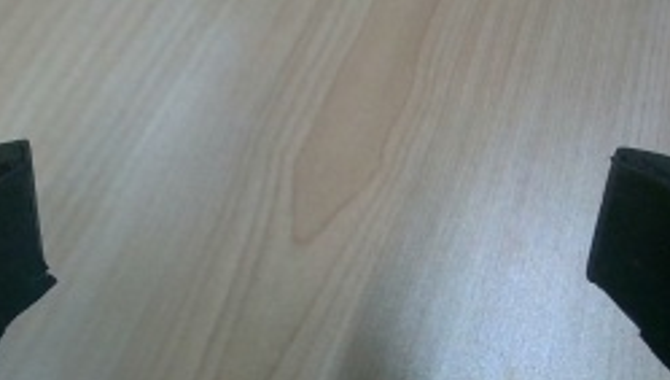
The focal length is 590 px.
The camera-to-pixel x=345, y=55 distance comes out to nineteen centimetres.
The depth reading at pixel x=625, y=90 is nineteen centimetres.
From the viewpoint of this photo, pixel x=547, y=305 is sixteen centimetres away.
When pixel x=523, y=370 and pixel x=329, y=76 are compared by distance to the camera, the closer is pixel x=523, y=370.
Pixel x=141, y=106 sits seventeen centimetres from the camera.
